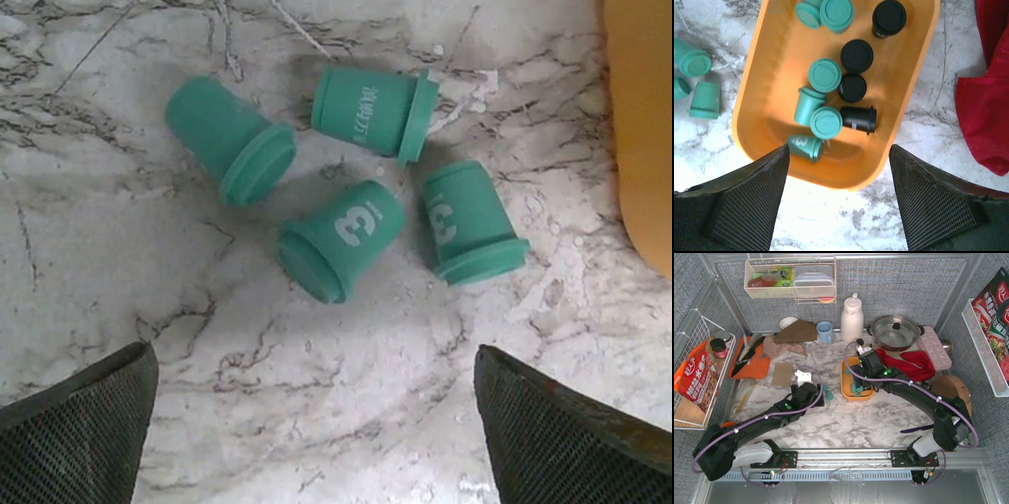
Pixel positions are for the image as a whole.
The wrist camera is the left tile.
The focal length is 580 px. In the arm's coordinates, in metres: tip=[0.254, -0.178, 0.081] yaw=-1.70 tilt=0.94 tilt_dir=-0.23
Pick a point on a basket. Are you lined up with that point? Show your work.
Basket: pixel (656, 155)
Going straight down, the gripper lands at: (275, 344)
Gap right in the picture ~ 0.135 m
Gap up in the picture ~ 0.069 m
Picture right, in the arm's axes = (cos(yaw), sin(yaw)) = (cos(-1.70), sin(-1.70)) = (-0.129, -0.992)
Picture up, in the arm's axes = (-sin(yaw), cos(yaw)) = (0.992, -0.129)
Move = gap right * picture right + gap up * picture up = 0.135 * (-0.129, -0.992) + 0.069 * (0.992, -0.129) = (0.051, -0.143) m
Target = tip + move = (0.254, -0.178) + (0.051, -0.143) = (0.305, -0.321) m
Distance to move = sqrt(0.051**2 + (-0.143)**2) = 0.152 m
Lined up (within 0.02 m)? 0.152 >= 0.02, so no
